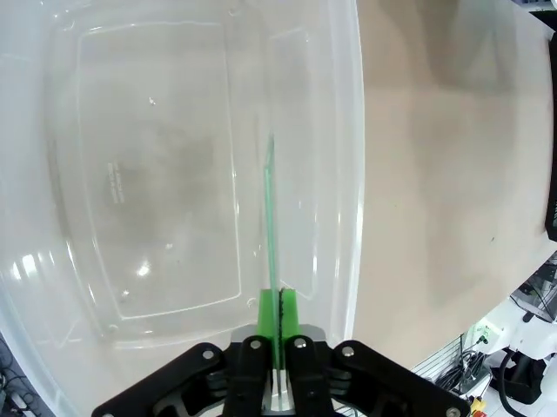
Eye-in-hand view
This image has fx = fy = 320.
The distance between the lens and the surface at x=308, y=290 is 30.5 cm.
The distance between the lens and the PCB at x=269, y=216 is 25.9 cm.
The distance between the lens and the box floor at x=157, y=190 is 22.6 cm.
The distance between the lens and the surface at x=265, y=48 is 22.6 cm.
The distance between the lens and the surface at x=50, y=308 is 21.0 cm.
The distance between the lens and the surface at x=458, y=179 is 35.7 cm.
